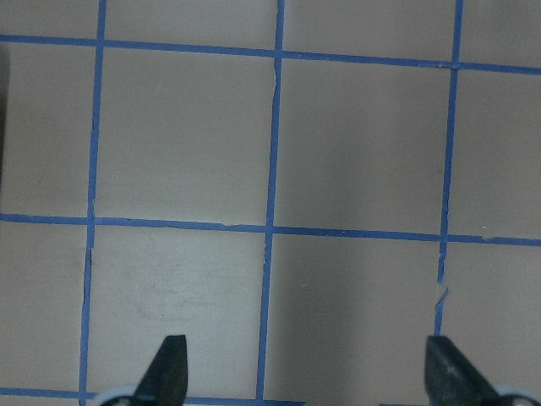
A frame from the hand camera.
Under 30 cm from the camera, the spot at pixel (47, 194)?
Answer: No
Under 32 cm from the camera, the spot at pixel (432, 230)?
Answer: No
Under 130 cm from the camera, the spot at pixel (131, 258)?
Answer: Yes
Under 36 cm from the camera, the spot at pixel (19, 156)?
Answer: No
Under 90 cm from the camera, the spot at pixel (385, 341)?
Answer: Yes
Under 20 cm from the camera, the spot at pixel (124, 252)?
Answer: No
